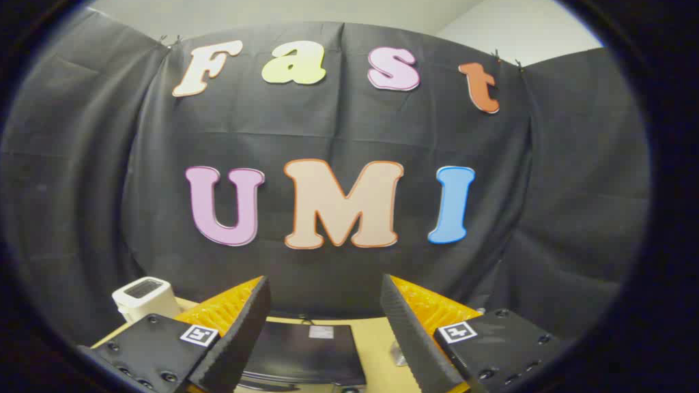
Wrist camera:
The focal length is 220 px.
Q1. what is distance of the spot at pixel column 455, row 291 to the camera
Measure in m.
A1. 0.749

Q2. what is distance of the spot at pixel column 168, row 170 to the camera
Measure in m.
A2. 0.599

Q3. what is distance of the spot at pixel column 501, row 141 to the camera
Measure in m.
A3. 0.719

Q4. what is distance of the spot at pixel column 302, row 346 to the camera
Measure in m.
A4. 0.339

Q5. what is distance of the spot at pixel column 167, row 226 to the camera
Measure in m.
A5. 0.607

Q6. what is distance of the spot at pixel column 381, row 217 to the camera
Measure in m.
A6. 0.675

